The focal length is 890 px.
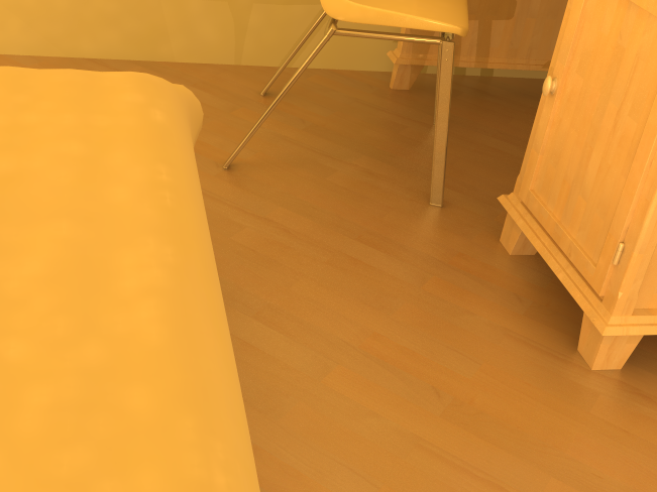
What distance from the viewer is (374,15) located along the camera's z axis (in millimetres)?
1990

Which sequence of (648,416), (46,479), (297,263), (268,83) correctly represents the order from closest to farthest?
(46,479) → (648,416) → (297,263) → (268,83)

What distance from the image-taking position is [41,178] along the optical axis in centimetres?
119

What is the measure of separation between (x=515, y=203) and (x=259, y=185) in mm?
598

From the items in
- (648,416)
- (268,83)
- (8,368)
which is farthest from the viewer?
(268,83)

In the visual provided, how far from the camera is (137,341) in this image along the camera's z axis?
936 millimetres

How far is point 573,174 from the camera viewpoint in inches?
69.9

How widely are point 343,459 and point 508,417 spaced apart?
0.32 meters

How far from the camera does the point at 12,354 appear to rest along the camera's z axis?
89 centimetres

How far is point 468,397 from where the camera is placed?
63.2 inches

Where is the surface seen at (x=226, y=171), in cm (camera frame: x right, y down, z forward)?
(-25, -18, 218)

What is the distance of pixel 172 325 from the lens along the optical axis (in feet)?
3.17

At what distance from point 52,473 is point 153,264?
13.2 inches

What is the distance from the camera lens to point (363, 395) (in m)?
1.57

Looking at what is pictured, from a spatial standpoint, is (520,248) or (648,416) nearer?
(648,416)

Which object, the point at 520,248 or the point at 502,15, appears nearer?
the point at 520,248

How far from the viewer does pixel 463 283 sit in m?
1.91

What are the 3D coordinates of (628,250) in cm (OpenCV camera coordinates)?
(52, 1, 161)

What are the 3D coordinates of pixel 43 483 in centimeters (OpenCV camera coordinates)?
(-24, 20, 76)

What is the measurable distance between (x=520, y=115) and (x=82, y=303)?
2038 millimetres

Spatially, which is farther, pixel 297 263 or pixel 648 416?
pixel 297 263

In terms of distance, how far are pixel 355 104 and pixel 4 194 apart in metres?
1.63

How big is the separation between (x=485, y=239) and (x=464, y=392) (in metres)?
0.56
